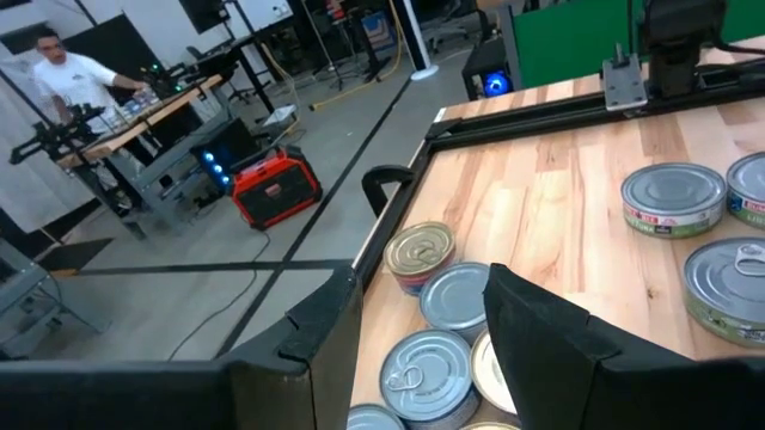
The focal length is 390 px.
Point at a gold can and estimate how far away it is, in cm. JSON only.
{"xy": [421, 246], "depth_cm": 45.5}
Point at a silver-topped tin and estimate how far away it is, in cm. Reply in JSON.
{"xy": [452, 309], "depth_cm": 37.8}
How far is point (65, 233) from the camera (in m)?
4.028
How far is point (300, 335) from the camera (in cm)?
6.7
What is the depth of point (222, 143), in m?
3.224
